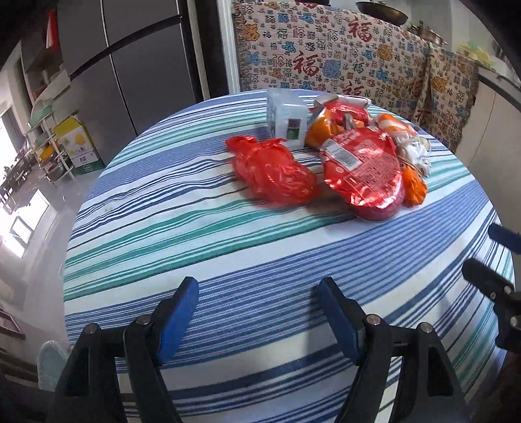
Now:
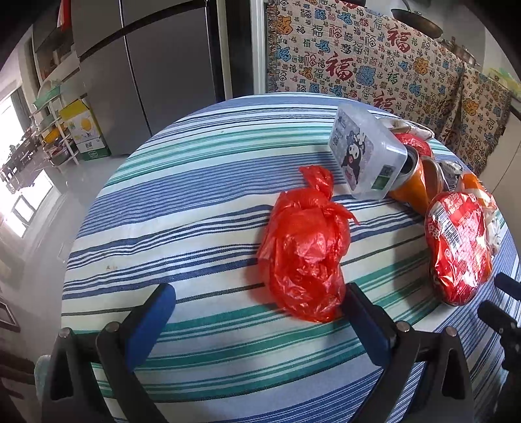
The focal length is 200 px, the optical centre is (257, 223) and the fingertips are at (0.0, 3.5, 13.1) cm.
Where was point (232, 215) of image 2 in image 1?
[186, 168]
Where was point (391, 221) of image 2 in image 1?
[309, 161]
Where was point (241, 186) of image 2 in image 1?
[197, 153]
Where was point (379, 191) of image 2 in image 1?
[296, 142]
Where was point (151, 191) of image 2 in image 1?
[137, 166]
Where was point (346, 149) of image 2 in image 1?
[270, 118]
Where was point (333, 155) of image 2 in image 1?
[267, 127]
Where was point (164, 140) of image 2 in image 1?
[147, 136]
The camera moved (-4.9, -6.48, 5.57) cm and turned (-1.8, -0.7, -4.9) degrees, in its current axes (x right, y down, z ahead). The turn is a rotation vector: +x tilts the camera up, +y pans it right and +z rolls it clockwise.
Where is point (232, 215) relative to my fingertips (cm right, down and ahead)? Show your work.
In image 1: (186, 168)
Lens distortion: too large to triangulate
Depth ≈ 14.0 cm
Right of the camera = (x - centre x) × depth / focal length = (232 - 257) × 14.0 / 200 = -1.8 cm
Down from the camera = (y - centre y) × depth / focal length = (215 - 223) × 14.0 / 200 = -0.6 cm
Offset = (right, down, depth) - fingertips = (-1.8, -0.6, 14.0) - (0.0, 3.5, 13.1) = (-1.8, -4.1, 0.9) cm
Between the fingers? no
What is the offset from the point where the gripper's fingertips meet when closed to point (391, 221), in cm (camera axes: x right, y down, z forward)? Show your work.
In image 1: (309, 161)
Lens distortion: too large to triangulate
Depth ≈ 13.8 cm
Right of the camera ≈ 11.1 cm
Down from the camera ≈ -0.2 cm
Offset = (right, down, depth) - fingertips = (11.1, -0.2, 13.8) - (0.0, 3.5, 13.1) = (11.1, -3.7, 0.7) cm
Between the fingers? no
